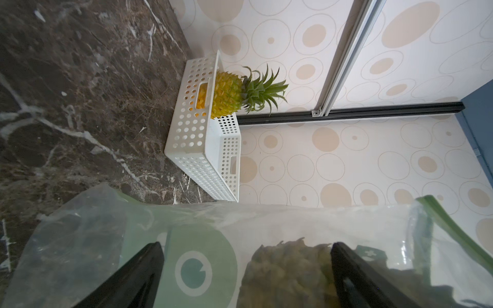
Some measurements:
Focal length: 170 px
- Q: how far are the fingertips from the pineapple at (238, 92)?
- Roughly 13.4in.
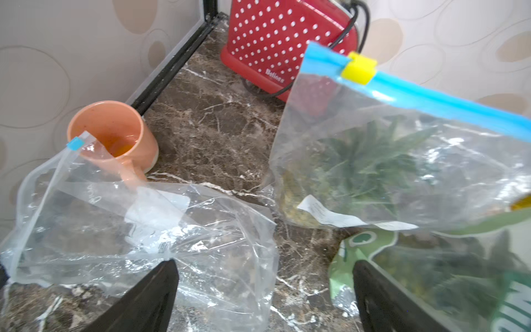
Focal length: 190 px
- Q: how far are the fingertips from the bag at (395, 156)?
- Roughly 4.6in.
